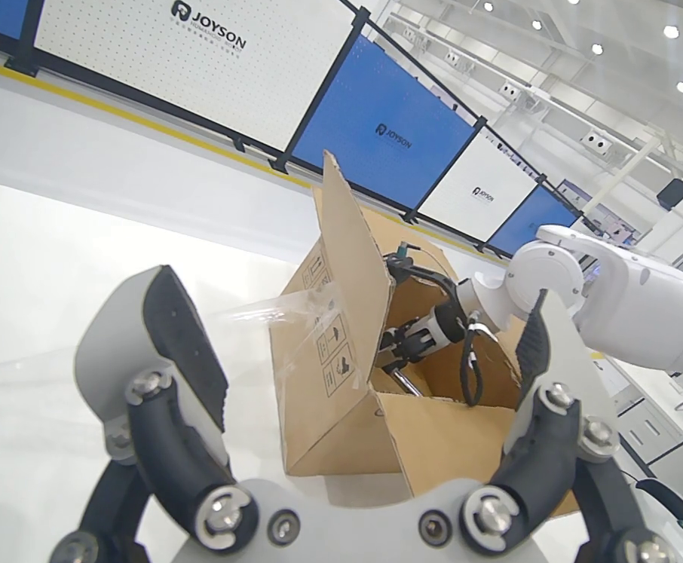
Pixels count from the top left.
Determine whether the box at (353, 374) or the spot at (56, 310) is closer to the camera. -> box at (353, 374)
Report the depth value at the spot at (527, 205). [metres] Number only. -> 3.75
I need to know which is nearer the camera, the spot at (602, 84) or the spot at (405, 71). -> spot at (405, 71)
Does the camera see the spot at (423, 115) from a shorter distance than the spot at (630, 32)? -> yes
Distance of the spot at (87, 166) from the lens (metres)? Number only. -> 1.52
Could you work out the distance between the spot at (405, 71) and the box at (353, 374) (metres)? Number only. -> 2.61
